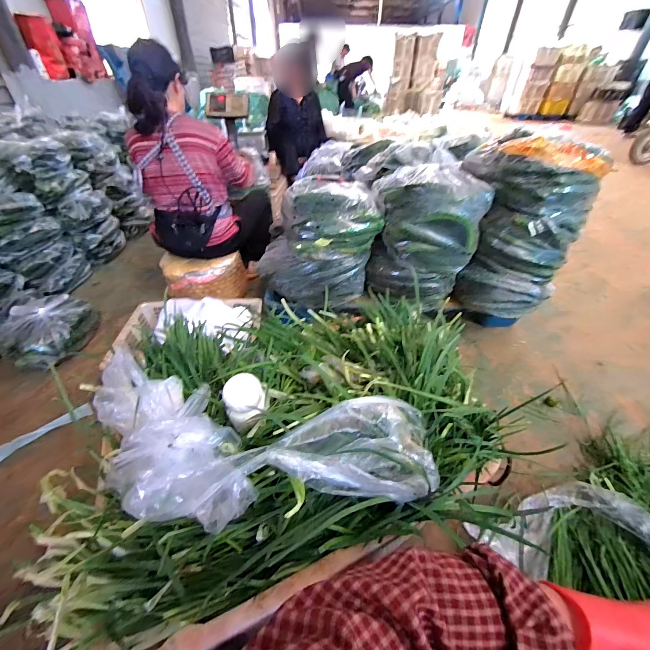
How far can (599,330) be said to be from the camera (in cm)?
132.0

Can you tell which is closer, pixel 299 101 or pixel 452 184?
pixel 452 184

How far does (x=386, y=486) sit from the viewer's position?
0.414 metres

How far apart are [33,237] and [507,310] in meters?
2.023

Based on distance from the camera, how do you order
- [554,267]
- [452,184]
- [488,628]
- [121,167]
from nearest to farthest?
[488,628]
[452,184]
[554,267]
[121,167]

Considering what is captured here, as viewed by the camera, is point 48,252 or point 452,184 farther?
point 48,252

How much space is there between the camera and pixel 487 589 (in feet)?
0.903

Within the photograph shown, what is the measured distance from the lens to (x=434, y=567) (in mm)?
277

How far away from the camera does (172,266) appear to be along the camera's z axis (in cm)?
127.6

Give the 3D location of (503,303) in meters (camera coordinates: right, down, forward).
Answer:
(0.652, -0.079, 1.103)

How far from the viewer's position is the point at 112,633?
35.2 centimetres

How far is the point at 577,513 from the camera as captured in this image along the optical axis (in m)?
0.751

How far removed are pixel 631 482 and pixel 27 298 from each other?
206.2cm

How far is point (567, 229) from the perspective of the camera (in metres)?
0.990

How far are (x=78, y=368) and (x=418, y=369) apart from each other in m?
1.253

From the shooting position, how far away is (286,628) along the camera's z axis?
219 millimetres

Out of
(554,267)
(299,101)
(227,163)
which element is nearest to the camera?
(554,267)

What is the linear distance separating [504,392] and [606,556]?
49.8 centimetres

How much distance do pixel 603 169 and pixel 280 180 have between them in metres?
1.873

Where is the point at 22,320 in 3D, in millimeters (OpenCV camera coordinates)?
(-1040, -14, 1036)

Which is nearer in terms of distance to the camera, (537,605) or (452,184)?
(537,605)

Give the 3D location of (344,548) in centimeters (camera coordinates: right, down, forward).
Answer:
(2.9, 32.0, 43.3)

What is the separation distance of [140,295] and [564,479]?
1.781 m
